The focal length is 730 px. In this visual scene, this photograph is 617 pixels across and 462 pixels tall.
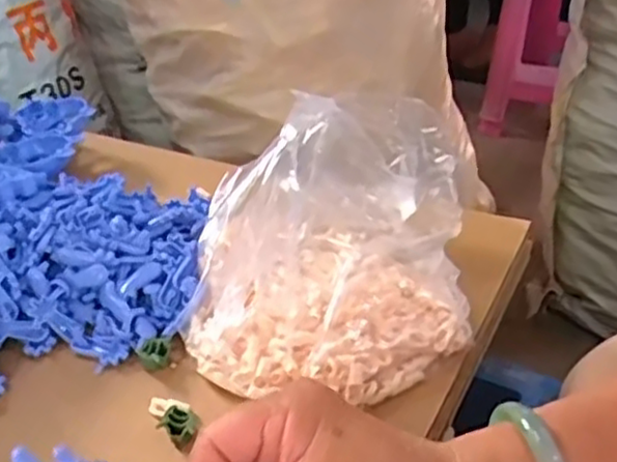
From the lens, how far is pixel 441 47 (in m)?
1.086

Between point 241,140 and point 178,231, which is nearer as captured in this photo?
point 178,231

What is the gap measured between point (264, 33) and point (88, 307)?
0.514m

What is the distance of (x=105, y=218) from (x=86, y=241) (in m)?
0.031

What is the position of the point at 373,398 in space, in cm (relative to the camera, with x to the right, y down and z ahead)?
(3.7, 9.6, 42.0)

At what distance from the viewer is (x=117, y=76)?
53.73 inches

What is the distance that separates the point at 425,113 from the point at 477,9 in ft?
6.064

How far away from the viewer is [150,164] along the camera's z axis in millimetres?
678

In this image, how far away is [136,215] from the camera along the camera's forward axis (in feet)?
1.785

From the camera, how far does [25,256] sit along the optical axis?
0.490 m

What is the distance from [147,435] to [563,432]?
0.230 meters

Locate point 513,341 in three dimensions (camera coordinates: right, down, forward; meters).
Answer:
(0.334, 0.180, 1.195)

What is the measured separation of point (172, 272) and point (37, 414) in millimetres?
122

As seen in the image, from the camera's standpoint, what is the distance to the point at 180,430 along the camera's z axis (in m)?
0.404

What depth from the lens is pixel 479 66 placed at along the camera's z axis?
2.056 metres

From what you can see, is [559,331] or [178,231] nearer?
[178,231]

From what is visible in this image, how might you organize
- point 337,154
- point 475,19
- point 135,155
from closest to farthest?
point 337,154
point 135,155
point 475,19

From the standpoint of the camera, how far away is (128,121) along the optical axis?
1.413 metres

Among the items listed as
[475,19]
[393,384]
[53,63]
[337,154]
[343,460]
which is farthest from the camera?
[475,19]

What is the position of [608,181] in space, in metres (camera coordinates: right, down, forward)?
(0.371, -0.061, 0.912)

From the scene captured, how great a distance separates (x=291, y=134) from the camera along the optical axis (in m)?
0.448

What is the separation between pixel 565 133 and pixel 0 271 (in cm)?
74.7

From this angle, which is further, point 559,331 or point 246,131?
point 559,331
